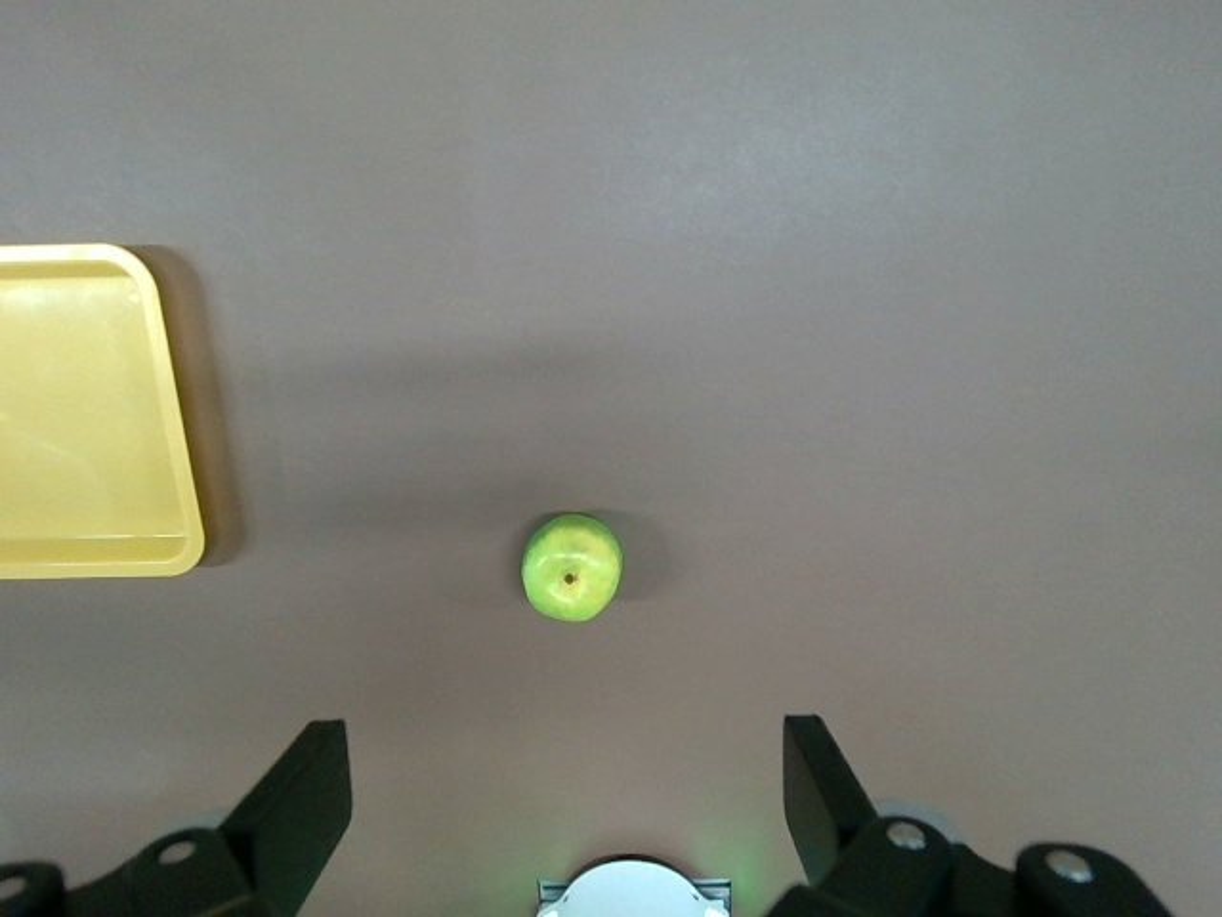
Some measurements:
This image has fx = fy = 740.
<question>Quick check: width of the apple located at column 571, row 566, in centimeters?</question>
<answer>The apple located at column 571, row 566: about 7.5 centimeters.</answer>
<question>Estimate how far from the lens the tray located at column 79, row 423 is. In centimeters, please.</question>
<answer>Around 59.7 centimeters.</answer>
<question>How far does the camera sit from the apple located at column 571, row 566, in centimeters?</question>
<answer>Around 55.2 centimeters.</answer>
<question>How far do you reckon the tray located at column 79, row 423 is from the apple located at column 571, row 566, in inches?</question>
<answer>Around 16.6 inches.</answer>
